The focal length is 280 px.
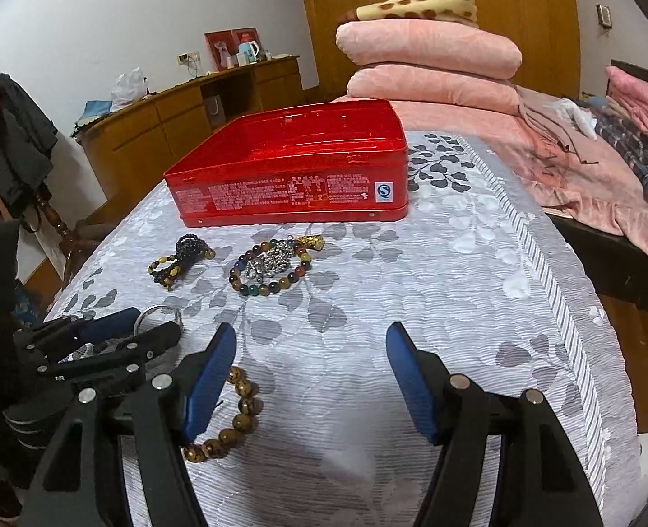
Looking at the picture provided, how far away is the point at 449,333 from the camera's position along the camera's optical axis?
15.5 cm

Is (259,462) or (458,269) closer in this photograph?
(259,462)

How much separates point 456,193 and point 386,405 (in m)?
0.227

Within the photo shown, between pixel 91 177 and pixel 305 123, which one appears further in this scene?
pixel 91 177

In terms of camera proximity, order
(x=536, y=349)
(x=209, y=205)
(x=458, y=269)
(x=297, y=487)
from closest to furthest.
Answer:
1. (x=297, y=487)
2. (x=536, y=349)
3. (x=458, y=269)
4. (x=209, y=205)

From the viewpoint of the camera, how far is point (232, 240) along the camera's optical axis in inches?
10.05

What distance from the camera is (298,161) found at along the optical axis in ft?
0.713

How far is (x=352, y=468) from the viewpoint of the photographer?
106 mm

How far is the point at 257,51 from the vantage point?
1851 millimetres

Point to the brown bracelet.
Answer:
[242, 423]

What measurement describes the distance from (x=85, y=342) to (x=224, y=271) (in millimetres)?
134

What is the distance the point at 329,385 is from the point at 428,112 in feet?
2.758

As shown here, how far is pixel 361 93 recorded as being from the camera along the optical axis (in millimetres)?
852

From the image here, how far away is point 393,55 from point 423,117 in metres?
0.272

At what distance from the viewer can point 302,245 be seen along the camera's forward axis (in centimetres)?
22.8

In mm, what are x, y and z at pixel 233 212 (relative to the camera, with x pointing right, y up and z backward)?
(-89, 51, -263)

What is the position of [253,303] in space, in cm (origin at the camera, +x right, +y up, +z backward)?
(-5.1, -2.9, -19.5)

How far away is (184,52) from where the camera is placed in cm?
159.9
